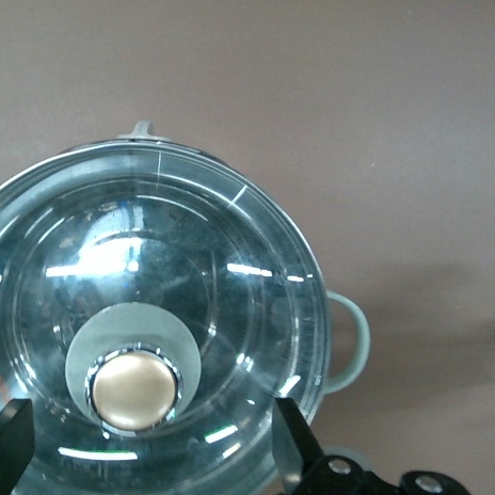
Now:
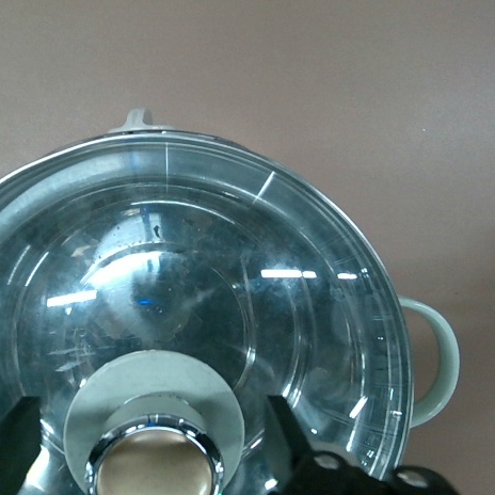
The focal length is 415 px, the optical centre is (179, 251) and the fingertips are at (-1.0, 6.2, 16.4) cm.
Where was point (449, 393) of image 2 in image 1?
[358, 368]
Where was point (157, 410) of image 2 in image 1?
[140, 341]
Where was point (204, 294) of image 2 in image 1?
[178, 278]
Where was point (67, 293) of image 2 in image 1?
[64, 265]
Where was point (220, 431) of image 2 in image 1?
[183, 368]
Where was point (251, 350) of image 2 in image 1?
[212, 327]
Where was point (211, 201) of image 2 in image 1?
[192, 201]
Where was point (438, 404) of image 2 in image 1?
[350, 376]
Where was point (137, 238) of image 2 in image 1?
[127, 225]
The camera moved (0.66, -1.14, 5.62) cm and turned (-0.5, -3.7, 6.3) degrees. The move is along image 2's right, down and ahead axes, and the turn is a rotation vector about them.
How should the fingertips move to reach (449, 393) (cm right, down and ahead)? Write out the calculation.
Same point in image 1: (358, 368)
Lens distortion: small
Corrected for the turn = (358, 368) rotated by (0.5, 3.7, -6.3) degrees = (402, 345)
Disparity in y = 345 - 393 = -48 px
Pixels from centre = 345 - 251 = 94 px
Depth = (focal length * move down - pixels from centre * move ahead) / disparity = (415 * (-1.14) - 94 * 5.62) / (-48) = (-473.1 - 528.28) / (-48) = -1001.38 / (-48) = 20.9 cm
Right of the camera ≈ 13.8 cm
Down from the camera ≈ 7.2 cm
From the fingertips = (right, down, depth) - fingertips = (13.8, 7.2, 20.9) - (-1.0, 6.2, 16.4) = (14.8, 1.0, 4.5) cm
Would the fingertips close on that exact spot? no
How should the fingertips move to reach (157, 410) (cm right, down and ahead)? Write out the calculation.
Same point in image 1: (140, 341)
Lens distortion: small
Corrected for the turn = (140, 341) rotated by (0.5, 3.7, -6.3) degrees = (177, 339)
Disparity in y = 339 - 410 = -71 px
Pixels from centre = 339 - 251 = 88 px
Depth = (focal length * move down - pixels from centre * move ahead) / disparity = (415 * (-1.14) - 88 * 5.62) / (-71) = (-473.1 - 494.56) / (-71) = -967.66 / (-71) = 13.6 cm
Right of the camera = (x - centre x) * depth / focal length = (157 - 179) * 13.6 / 415 = -0.7 cm
Down from the camera = (y - centre y) * depth / focal length = (410 - 251) * 13.6 / 415 = 5.2 cm
From the fingertips = (right, down, depth) - fingertips = (-0.7, 5.2, 13.6) - (-1.0, 6.2, 16.4) = (0.3, -1.0, -2.8) cm
Would the fingertips close on that exact spot? maybe
